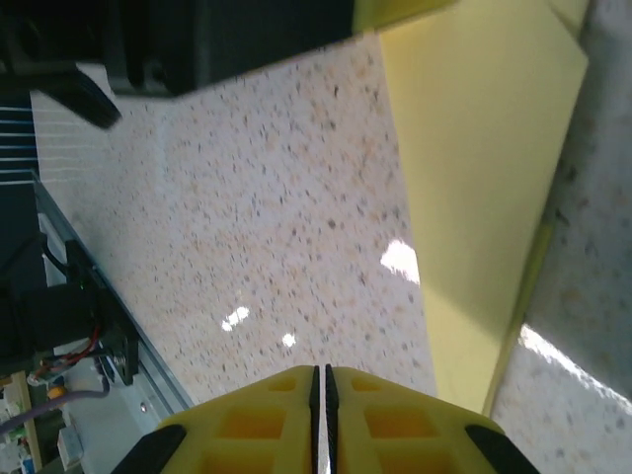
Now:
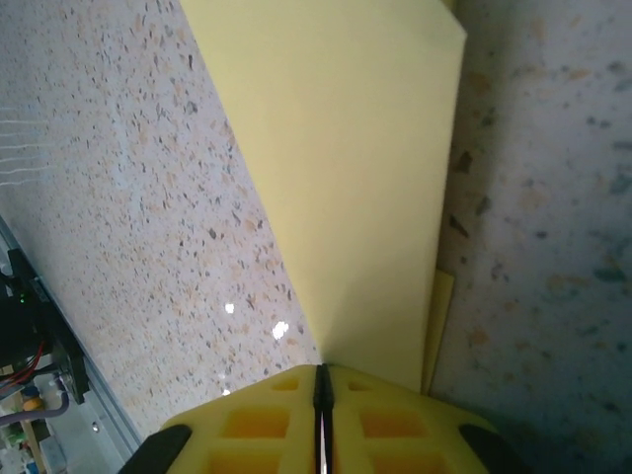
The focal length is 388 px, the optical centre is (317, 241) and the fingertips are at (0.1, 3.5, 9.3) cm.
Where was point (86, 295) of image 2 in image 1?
[160, 281]
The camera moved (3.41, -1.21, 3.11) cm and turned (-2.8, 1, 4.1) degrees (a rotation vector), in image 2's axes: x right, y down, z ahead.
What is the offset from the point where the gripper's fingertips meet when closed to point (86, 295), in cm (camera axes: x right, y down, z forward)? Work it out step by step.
In image 1: (160, 281)
Lens distortion: small
Without the rotation = (160, 281) rotated by (2.8, -1, -4.1) degrees = (155, 274)
Shift in x = 155 − 86 = 69 px
Pixels from centre = 155 − 317 = -162 px
Depth = (focal length × move right − pixels from centre × move ahead) ÷ shift = (388 × 3.41 − (-162) × 3.11) ÷ 69 = (1323.08 − (-503.82)) ÷ 69 = 1826.9 ÷ 69 = 26.5 cm
Right of the camera ≈ -16.0 cm
Down from the camera ≈ 3.8 cm
Offset = (right, down, depth) − fingertips = (-16.0, 3.8, 26.5) − (0.1, 3.5, 9.3) = (-16.1, 0.3, 17.2) cm
Between the fingers? no
